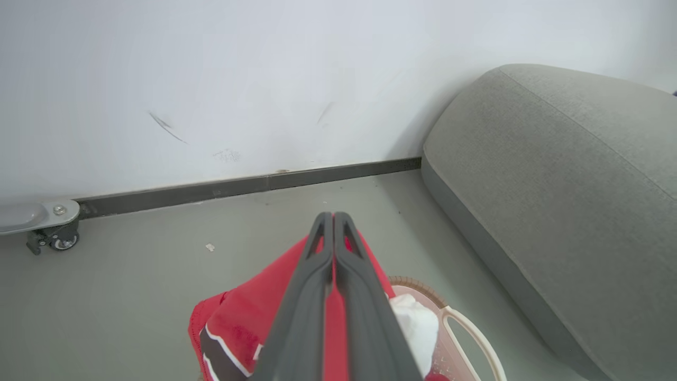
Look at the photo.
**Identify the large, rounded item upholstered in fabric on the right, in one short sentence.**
It is a piece of grey upholstered furniture, such as a sofa.

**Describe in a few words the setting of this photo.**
indoor room with a grey floor

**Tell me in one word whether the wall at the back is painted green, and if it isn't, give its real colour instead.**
White

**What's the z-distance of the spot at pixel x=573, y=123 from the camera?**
It's about 373 mm away.

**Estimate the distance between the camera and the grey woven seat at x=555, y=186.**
382 mm.

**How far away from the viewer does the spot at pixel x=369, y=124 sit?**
It's about 558 mm away.

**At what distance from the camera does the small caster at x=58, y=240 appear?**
I'd say 369 mm.

